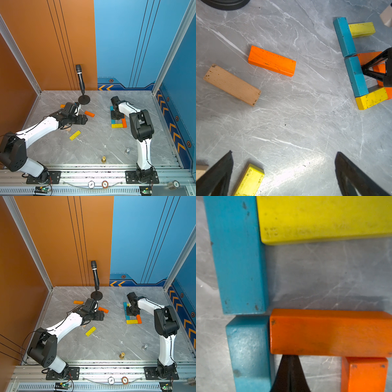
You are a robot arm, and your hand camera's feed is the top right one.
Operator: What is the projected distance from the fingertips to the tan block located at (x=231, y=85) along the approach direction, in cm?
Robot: Approximately 10.7 cm
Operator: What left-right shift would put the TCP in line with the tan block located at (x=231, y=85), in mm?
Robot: Left 87 mm
